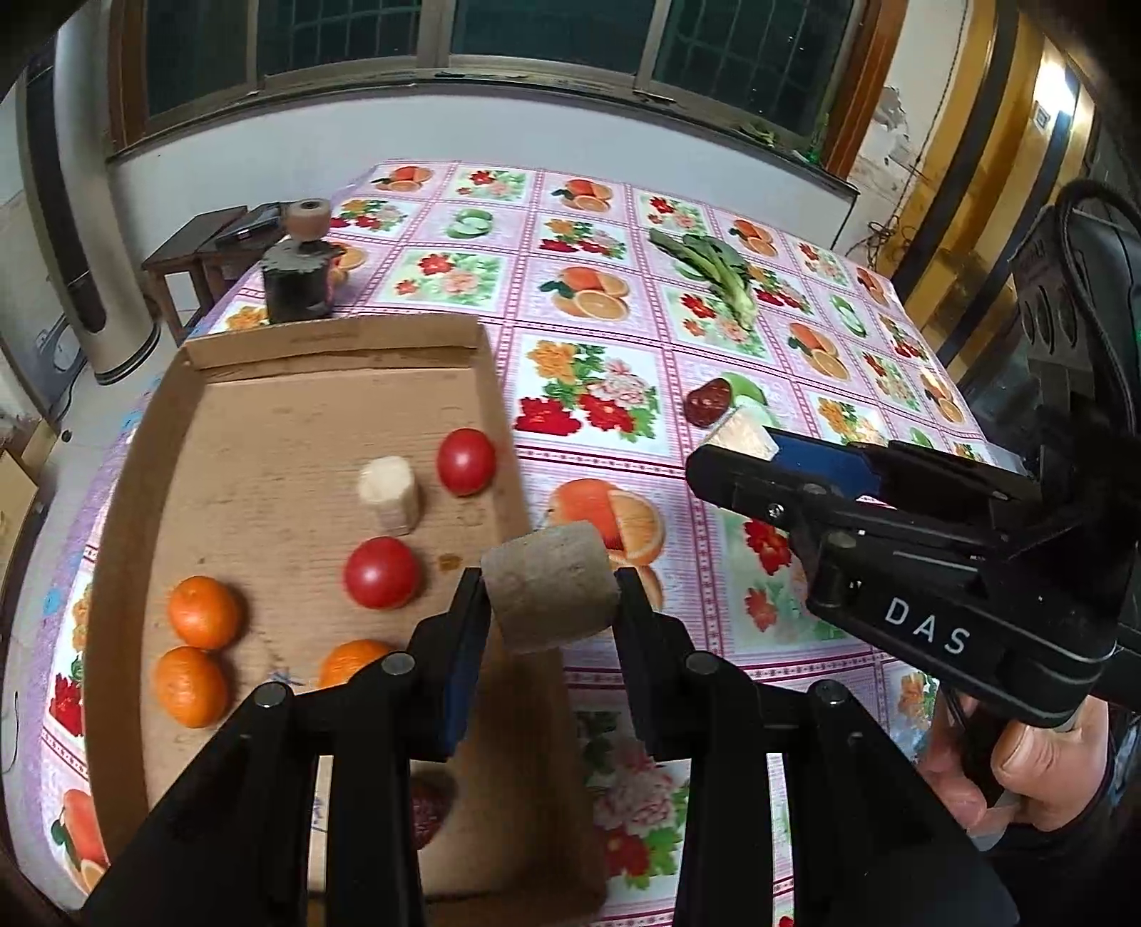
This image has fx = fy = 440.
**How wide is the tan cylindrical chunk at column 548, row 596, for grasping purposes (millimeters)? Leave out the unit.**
30

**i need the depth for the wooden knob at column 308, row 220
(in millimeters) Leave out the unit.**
230

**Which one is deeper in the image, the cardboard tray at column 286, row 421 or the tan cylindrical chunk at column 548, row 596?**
cardboard tray

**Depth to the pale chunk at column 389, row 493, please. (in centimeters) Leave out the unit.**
17.9

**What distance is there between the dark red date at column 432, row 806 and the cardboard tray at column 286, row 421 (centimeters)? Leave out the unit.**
21.5

